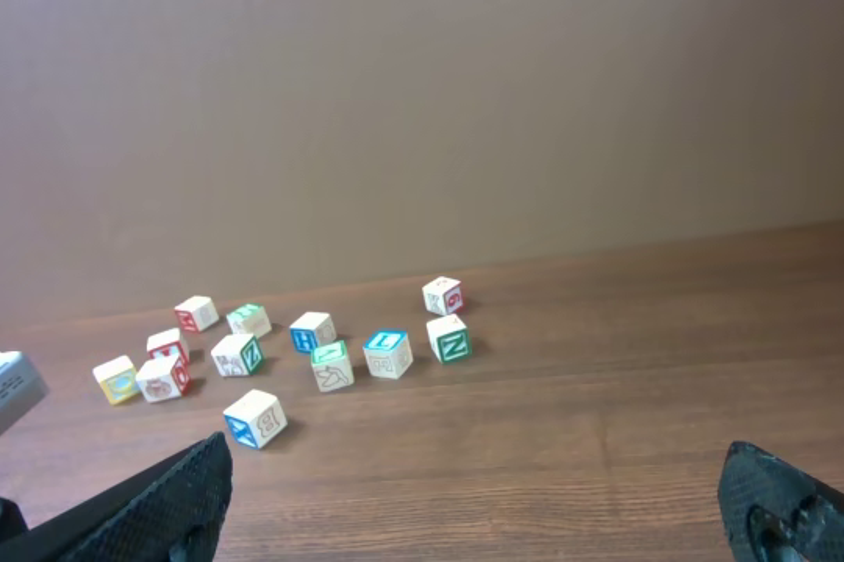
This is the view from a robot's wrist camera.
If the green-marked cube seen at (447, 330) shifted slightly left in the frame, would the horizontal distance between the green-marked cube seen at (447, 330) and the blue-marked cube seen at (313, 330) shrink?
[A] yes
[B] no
A
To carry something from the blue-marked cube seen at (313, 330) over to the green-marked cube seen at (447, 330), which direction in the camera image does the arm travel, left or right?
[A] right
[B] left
A
